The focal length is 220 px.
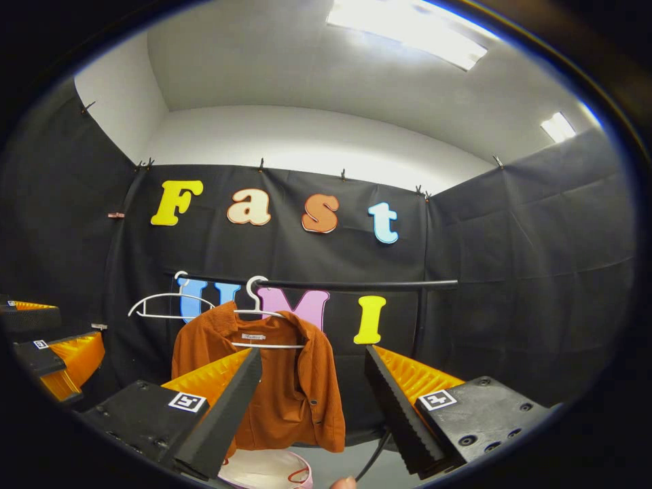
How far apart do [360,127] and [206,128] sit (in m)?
1.632

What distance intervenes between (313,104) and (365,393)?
3021 millimetres

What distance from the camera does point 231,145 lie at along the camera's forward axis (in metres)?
1.571

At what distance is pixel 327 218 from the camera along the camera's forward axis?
1.176 meters

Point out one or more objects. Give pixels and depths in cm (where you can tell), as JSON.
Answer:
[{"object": "empty hanger", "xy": [168, 305]}, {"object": "hamper", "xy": [266, 472]}, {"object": "rail", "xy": [351, 285], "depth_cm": 37.7}, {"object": "jacket", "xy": [276, 387], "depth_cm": 41.1}]

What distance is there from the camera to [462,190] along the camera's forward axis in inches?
47.16

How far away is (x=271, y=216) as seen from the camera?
3.561 feet

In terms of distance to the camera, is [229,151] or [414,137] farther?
[414,137]

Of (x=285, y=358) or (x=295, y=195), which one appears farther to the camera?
(x=295, y=195)

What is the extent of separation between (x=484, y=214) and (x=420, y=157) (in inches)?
58.78

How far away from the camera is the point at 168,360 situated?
2.341 feet

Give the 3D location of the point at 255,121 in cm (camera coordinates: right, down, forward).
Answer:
(-67.6, -140.0, 176.0)

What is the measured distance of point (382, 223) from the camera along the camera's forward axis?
127.4cm

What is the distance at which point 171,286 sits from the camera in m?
0.832

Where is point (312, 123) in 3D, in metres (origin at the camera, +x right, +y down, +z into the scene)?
(-0.125, -1.446, 1.959)

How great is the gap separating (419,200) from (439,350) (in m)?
1.147

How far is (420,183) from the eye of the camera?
5.950ft

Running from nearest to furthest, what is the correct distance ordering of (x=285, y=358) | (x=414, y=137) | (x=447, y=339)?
1. (x=285, y=358)
2. (x=447, y=339)
3. (x=414, y=137)
